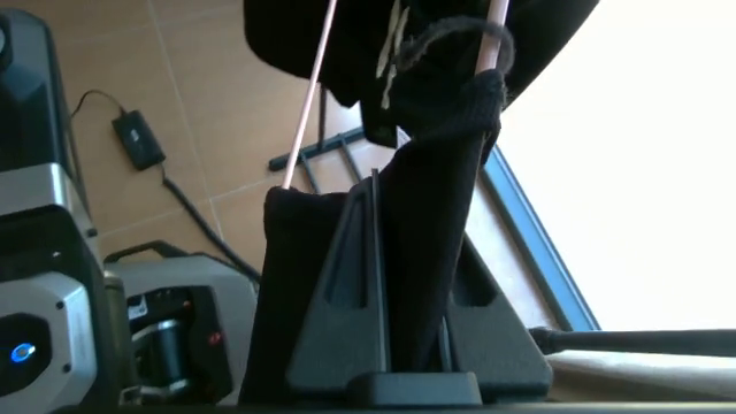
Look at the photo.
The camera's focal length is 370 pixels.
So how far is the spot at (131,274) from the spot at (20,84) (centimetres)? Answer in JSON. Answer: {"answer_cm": 63.8}
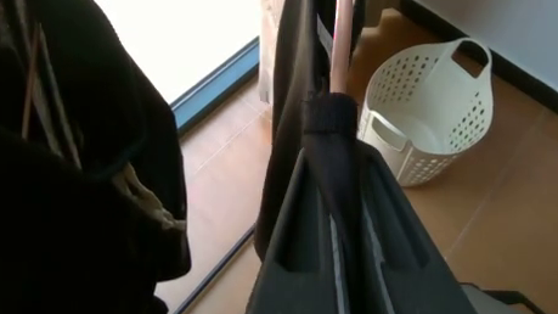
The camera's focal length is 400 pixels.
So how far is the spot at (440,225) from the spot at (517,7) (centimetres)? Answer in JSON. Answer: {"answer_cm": 82.2}
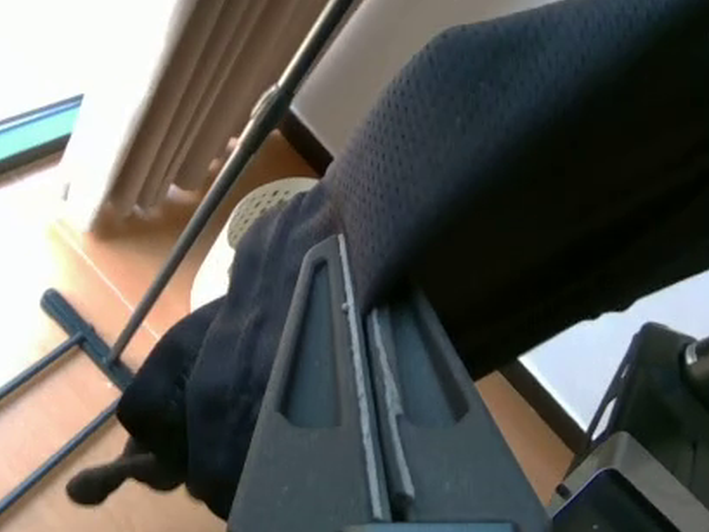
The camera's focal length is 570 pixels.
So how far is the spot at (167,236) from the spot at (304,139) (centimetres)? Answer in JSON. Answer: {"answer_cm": 60.2}
